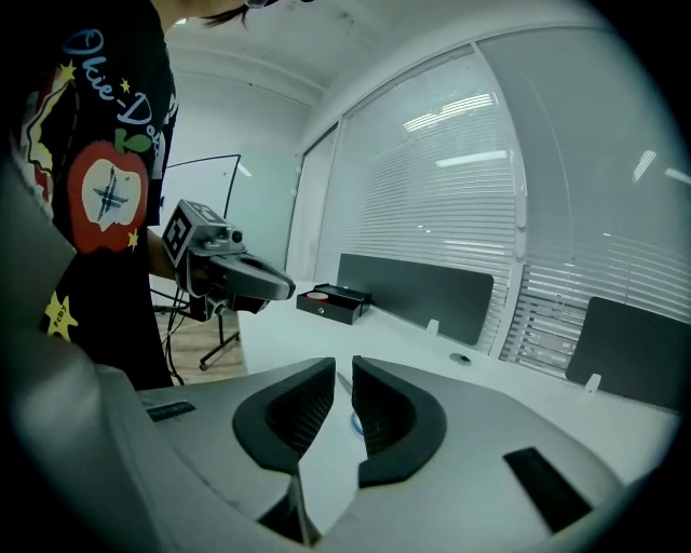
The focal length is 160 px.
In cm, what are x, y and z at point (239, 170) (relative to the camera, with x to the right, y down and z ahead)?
(-130.1, -128.2, 159.2)

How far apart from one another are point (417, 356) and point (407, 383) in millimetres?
399

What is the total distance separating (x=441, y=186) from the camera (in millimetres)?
571

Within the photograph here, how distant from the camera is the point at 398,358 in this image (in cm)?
38.1

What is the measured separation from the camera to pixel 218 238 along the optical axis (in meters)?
0.188

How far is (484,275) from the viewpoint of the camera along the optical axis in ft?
1.374

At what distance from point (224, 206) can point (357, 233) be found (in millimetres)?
1066

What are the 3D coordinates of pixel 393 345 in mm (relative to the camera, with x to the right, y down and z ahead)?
(142, 208, 449)

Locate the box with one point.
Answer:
[336, 302]

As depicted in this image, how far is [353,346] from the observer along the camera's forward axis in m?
0.418

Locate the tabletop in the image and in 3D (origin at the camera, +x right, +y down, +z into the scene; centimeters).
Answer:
[432,347], at (27.0, 22.6, 44.8)

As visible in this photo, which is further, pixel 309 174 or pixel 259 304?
pixel 309 174

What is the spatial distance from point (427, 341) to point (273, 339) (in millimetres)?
467

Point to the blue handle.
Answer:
(356, 422)

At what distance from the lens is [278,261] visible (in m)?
2.045

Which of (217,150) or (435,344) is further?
(217,150)

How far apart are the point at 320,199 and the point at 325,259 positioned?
736 millimetres

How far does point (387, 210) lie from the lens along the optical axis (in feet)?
2.618

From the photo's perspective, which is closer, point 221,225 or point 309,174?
point 221,225

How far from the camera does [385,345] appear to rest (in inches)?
17.43
